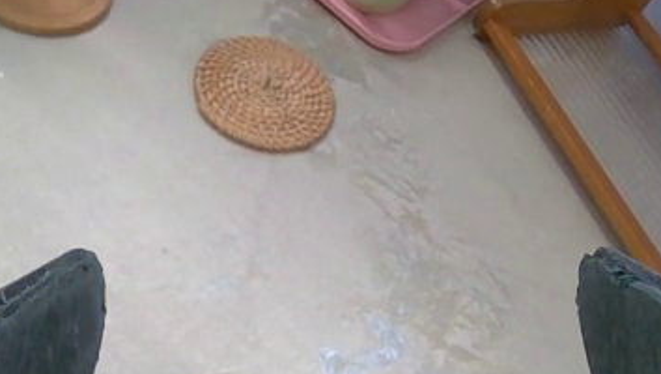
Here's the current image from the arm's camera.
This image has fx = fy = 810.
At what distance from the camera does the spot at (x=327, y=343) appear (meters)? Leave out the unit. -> 0.456
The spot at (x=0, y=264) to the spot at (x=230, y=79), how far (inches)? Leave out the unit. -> 7.8
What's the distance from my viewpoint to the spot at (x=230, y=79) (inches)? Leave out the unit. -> 21.6
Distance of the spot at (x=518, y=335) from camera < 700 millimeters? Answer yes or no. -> yes
